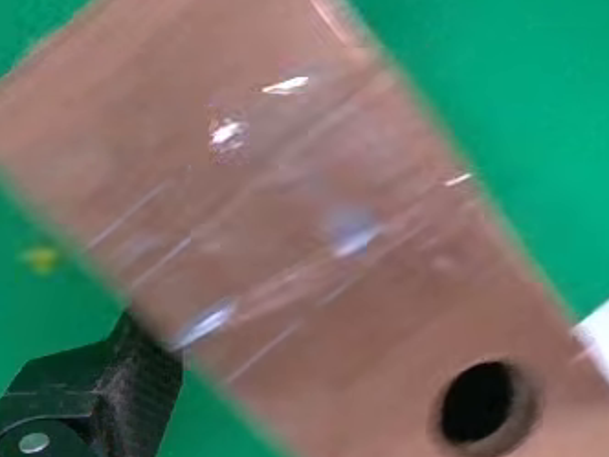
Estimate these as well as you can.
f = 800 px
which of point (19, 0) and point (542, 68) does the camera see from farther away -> point (542, 68)
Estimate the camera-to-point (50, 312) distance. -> 376 mm
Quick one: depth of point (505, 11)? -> 367 mm
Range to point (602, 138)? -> 400 mm
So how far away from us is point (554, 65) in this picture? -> 381 mm
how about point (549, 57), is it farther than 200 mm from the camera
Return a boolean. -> true
